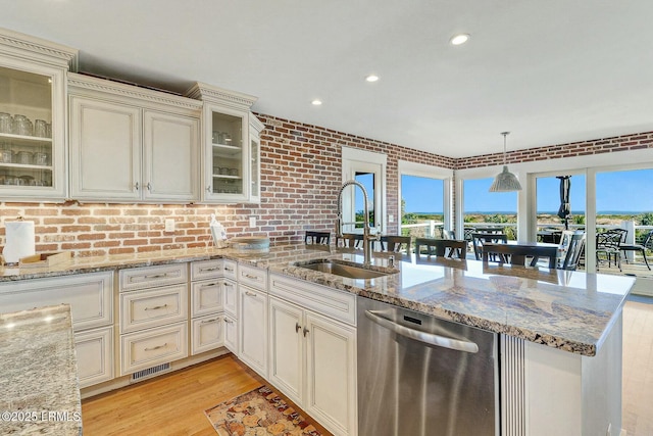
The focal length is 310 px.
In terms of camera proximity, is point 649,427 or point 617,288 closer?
point 617,288

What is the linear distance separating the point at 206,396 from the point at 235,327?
50cm

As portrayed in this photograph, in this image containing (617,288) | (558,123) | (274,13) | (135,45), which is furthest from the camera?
(558,123)

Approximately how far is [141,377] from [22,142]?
1830mm

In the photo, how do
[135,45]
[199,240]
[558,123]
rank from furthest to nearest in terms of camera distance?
1. [558,123]
2. [199,240]
3. [135,45]

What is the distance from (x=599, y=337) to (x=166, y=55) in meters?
2.74

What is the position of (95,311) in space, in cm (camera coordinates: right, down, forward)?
(-155, 63, 206)

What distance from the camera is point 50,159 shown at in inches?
81.1

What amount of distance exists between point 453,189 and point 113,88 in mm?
5653

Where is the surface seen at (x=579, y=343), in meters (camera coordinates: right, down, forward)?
(0.68, 0.34, 0.83)

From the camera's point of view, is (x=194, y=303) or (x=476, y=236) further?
(x=476, y=236)

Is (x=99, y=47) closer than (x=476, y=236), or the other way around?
(x=99, y=47)

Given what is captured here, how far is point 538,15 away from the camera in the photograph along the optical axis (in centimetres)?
173

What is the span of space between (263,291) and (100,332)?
3.74 ft

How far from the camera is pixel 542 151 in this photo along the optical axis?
508cm

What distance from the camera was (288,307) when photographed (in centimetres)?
187

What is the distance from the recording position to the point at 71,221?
235 cm

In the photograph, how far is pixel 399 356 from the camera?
1291 mm

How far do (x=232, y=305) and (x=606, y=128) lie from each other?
5.00 meters

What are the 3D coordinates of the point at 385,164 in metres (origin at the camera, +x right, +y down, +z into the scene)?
(0.90, -0.81, 4.70)

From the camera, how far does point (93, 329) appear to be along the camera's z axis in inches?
80.8

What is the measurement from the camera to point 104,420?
190 centimetres

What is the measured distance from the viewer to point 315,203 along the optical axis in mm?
3953
